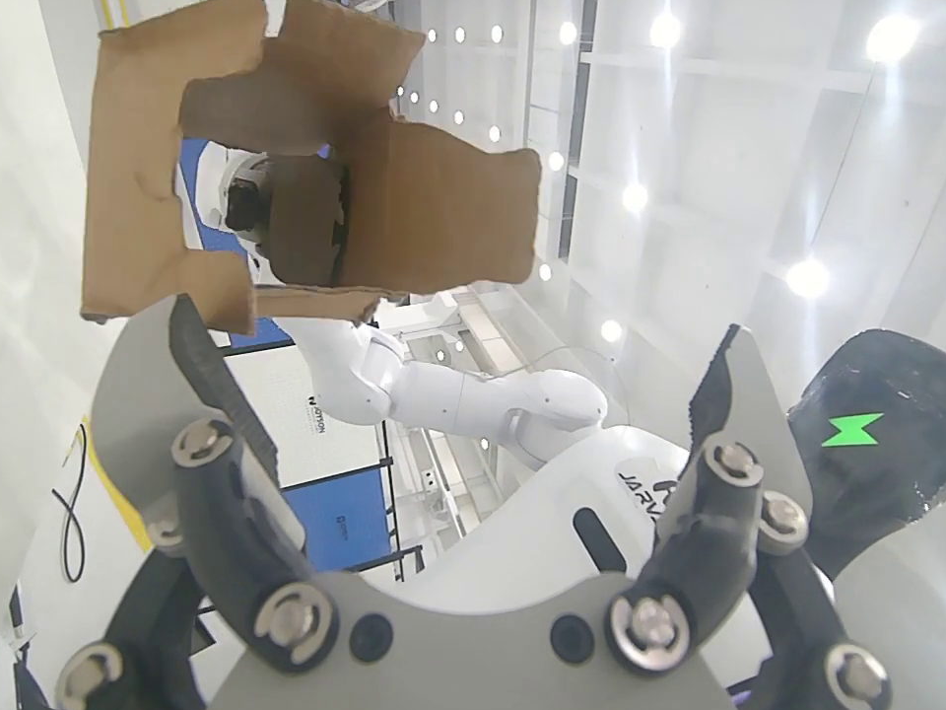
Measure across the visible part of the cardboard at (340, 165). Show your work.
True size ≈ 11.3 cm
Endpoints: (89, 153), (539, 176)
Apparent size = √((539 − 89)² + (176 − 153)²) = 451 px
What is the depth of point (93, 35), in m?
2.136
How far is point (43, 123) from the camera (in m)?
0.450
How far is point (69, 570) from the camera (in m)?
1.300
